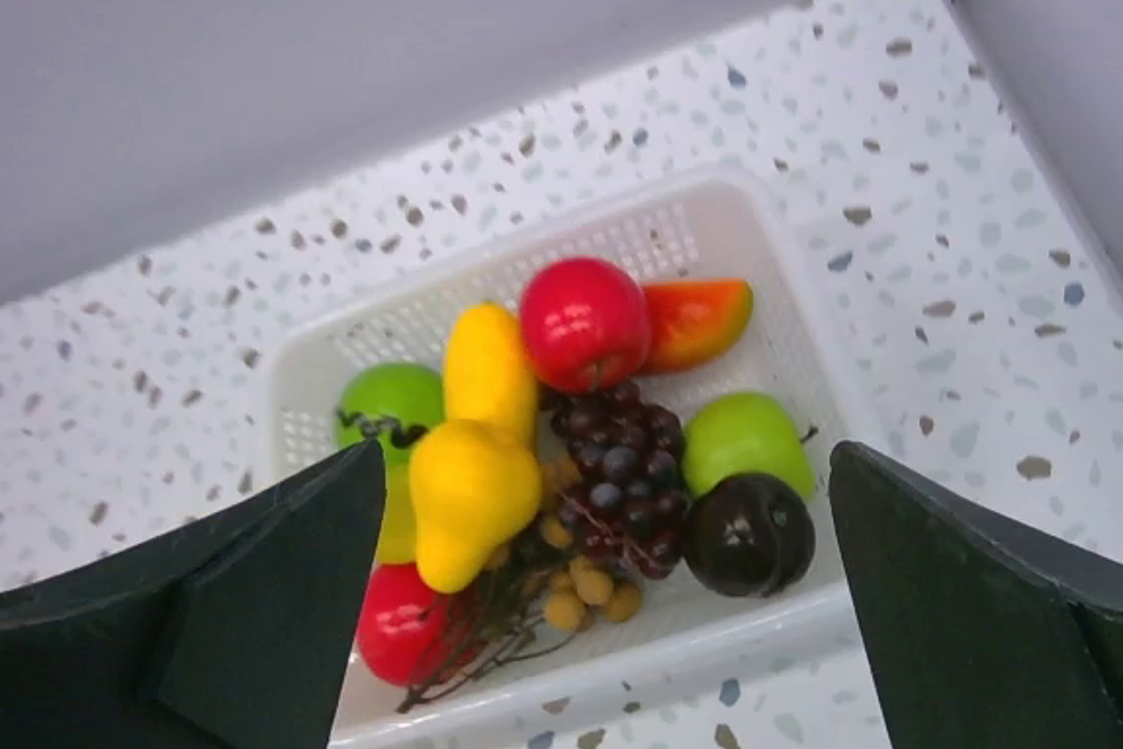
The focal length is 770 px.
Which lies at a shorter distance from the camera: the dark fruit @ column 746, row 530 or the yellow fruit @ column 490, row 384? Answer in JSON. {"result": "dark fruit"}
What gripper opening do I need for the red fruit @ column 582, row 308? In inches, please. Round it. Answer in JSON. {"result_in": 3}
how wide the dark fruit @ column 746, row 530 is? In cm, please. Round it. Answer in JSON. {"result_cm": 6}
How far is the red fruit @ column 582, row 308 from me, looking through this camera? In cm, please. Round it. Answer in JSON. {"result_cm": 43}
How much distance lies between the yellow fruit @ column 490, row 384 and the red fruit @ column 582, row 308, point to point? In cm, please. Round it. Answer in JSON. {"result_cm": 8}
